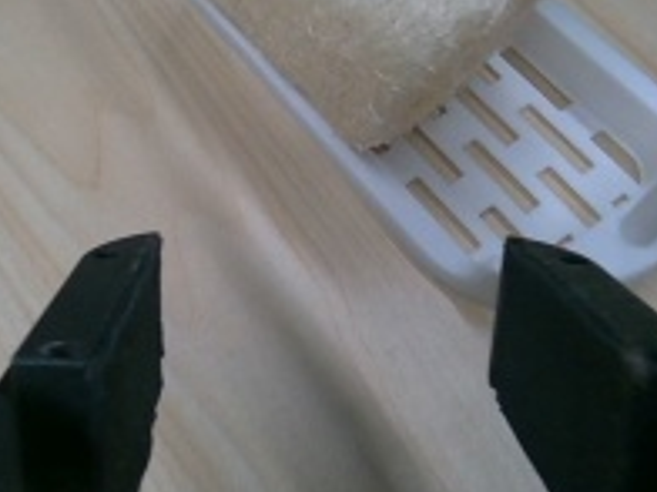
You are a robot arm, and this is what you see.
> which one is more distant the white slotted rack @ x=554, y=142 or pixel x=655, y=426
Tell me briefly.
The white slotted rack @ x=554, y=142.
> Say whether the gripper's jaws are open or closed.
The jaws are open, with a wide gap between them.
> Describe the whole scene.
A pale surface with a wood-grain pattern fills most of the view, with a soft shadowy ridge running diagonally across it. At the upper right is a white tray with rows of slots, holding a beige object with a rough, fibrous texture. Two dark gripper jaws stick into view at the lower left and lower right, and the image is somewhat blurry.
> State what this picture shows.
A gripper's two dark jaws are above a light wood-grain surface, near a white slotted tray with a tan, fibrous object on it.
